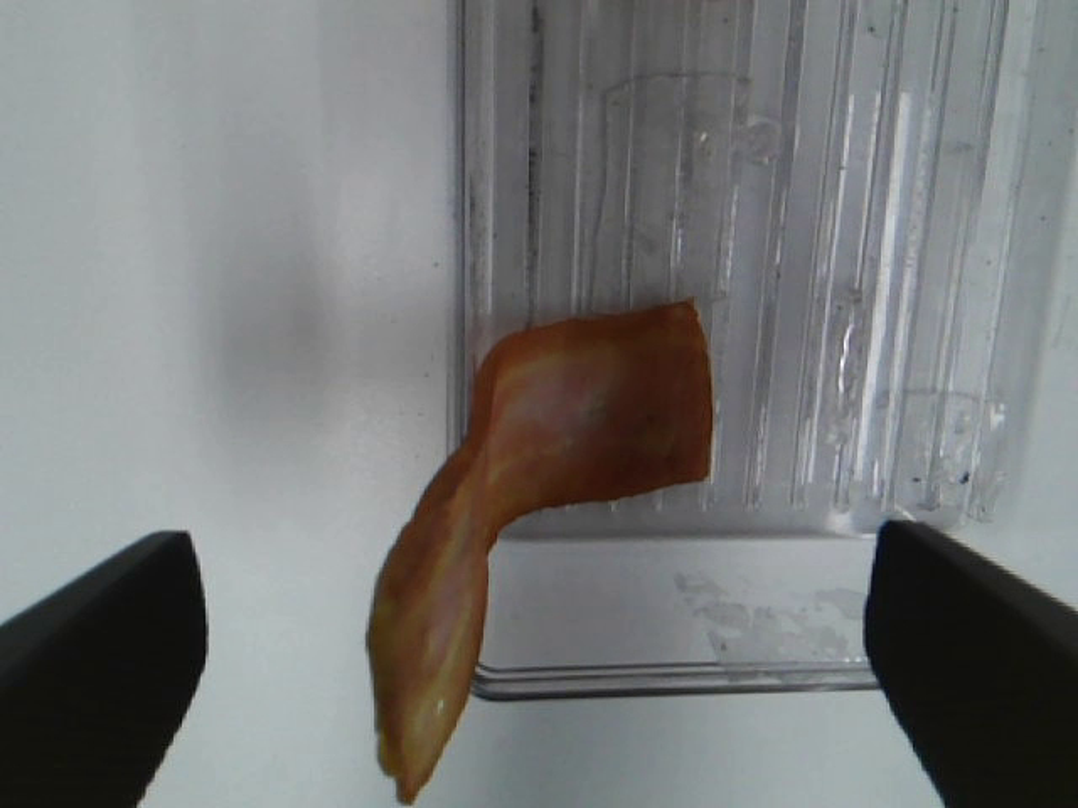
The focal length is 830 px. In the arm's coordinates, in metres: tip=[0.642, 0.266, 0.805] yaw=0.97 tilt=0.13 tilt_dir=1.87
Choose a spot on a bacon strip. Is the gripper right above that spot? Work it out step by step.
Bacon strip: at (555, 438)
Spot straight below the gripper: (507, 444)
Offset right in the picture ≈ 0.012 m
Offset up in the picture ≈ -0.002 m
Picture right, in the arm's axes = (cos(yaw), sin(yaw)) = (cos(0.97), sin(0.97)) = (0.565, 0.825)
Picture up, in the arm's axes = (-sin(yaw), cos(yaw)) = (-0.825, 0.565)
Move = offset right × picture right + offset up × picture up = 0.012 × (0.565, 0.825) + (-0.002) × (-0.825, 0.565) = (0.008, 0.009) m
New position = tip + move = (0.642, 0.266) + (0.008, 0.009) = (0.650, 0.275) m
Length of the move = √(0.008² + 0.009²) = 0.012 m
Lined up (within 0.02 m)? 0.012 < 0.02, so yes
